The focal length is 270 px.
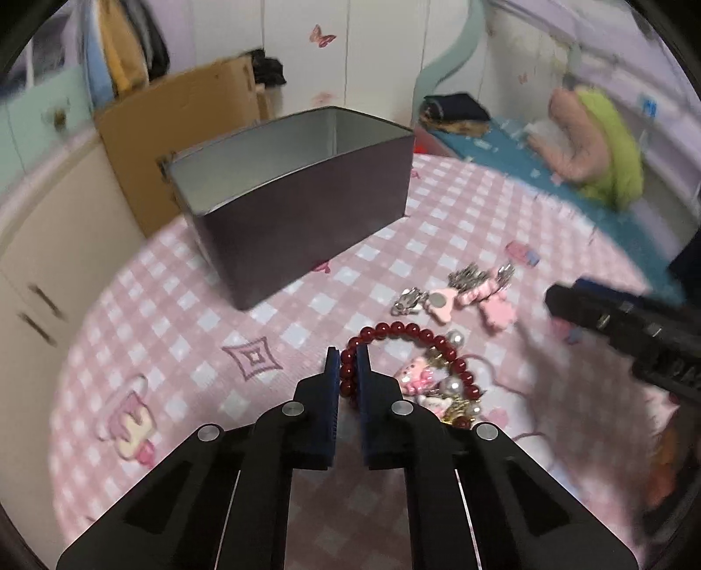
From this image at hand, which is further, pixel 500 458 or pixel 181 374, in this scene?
pixel 181 374

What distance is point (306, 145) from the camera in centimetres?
20.3

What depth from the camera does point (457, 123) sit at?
104.8 centimetres

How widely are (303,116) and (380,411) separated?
8.24 inches

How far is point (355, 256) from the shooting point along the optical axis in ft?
0.564

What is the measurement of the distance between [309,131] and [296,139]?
13 mm

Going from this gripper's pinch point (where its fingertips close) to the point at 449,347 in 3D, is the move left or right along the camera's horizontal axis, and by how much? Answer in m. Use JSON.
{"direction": "right", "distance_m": 0.052}

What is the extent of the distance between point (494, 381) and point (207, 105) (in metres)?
0.765

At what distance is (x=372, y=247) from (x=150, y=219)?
0.887 metres

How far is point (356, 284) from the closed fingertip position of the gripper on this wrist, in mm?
49

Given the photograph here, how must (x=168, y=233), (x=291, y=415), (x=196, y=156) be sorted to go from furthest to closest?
(x=168, y=233)
(x=196, y=156)
(x=291, y=415)

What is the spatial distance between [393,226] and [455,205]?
0.069 meters

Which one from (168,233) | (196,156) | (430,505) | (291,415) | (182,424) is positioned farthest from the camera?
(168,233)

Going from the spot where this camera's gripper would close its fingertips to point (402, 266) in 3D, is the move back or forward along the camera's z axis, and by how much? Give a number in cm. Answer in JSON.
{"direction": "forward", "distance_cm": 3.7}

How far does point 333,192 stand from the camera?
135 millimetres

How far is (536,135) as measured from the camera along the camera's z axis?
99.7 cm

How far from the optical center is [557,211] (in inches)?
8.74

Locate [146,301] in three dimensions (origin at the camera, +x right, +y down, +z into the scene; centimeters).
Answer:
(-13.7, 0.6, 15.0)

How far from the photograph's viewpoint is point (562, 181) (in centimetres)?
92.2

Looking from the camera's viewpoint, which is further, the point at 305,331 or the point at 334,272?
the point at 334,272

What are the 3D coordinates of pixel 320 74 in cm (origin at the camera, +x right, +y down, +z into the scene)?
(-12.4, -107.4, 101.4)

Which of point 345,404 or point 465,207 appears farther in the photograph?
point 465,207

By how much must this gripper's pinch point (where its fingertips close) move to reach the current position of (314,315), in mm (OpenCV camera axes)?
(-17, -22, 15)

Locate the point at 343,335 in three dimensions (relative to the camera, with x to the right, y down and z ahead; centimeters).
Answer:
(-0.1, 2.2, 13.8)

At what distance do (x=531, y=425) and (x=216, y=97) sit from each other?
78.8 centimetres

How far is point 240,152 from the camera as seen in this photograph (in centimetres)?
16.9

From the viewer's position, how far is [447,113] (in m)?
1.015
